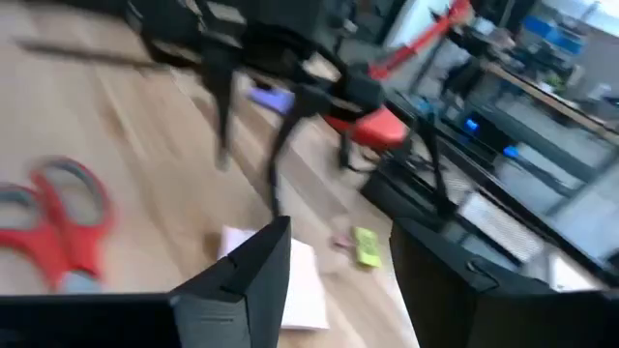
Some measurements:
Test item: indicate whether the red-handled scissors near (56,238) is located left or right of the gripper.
left

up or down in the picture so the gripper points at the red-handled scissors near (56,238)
down

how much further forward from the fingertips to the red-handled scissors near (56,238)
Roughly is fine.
3 inches

